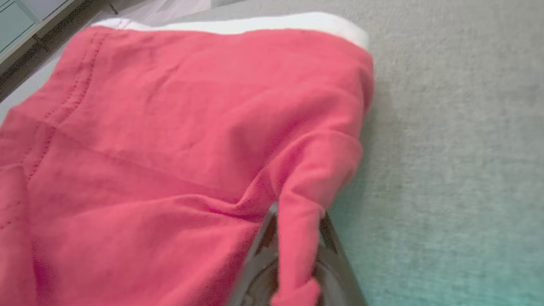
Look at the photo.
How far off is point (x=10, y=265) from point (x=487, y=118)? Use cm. 17.8 centimeters.
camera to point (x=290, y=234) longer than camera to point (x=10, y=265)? No.
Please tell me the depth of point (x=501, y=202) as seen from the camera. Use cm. 8.5 centimeters.
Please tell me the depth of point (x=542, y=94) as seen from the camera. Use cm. 10.3 centimeters.
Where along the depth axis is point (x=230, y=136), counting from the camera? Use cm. 10.4 centimeters.
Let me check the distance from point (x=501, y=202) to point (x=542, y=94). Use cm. 5.0 centimeters.
